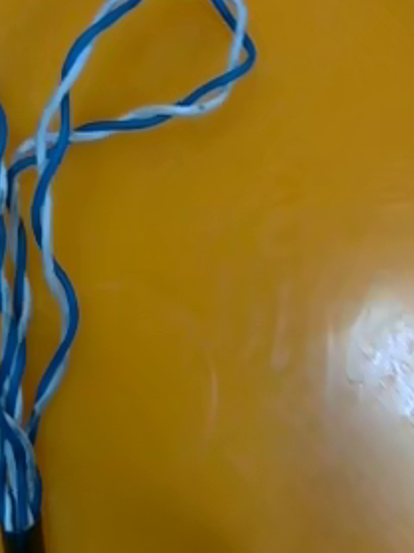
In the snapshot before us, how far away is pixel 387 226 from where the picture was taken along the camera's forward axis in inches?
4.30

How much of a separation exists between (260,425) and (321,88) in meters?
0.046

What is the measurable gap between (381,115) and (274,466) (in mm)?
50

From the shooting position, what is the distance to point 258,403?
0.363 feet

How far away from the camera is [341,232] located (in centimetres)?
10.8

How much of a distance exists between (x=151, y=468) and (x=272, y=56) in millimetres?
58

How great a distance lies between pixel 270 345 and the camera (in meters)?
0.109

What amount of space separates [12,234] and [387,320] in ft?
0.173

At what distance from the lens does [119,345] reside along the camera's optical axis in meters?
0.105

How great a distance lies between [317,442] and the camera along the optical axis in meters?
0.114

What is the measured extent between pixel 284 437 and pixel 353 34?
55 mm

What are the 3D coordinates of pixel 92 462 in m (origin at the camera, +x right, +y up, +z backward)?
(-0.016, -0.026, -0.107)

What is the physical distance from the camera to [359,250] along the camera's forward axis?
10.9 centimetres

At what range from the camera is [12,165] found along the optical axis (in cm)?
9.7

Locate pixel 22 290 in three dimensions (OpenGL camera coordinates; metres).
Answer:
(-0.024, -0.002, -0.100)

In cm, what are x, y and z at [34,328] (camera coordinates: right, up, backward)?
(-2.3, -0.7, -10.2)

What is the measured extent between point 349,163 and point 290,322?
0.022 meters

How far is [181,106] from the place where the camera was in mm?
99
